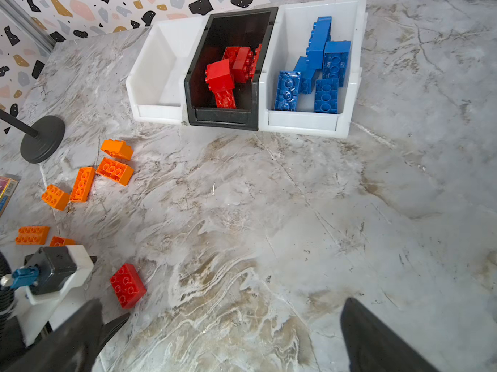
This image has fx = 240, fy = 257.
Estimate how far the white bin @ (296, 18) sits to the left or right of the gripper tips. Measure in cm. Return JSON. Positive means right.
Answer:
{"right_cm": 11.9}
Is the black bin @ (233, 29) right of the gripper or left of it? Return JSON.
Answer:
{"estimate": "right"}
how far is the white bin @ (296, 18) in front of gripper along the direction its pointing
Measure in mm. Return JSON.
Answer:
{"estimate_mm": 374}
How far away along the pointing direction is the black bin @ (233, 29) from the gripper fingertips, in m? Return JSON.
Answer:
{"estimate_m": 0.420}
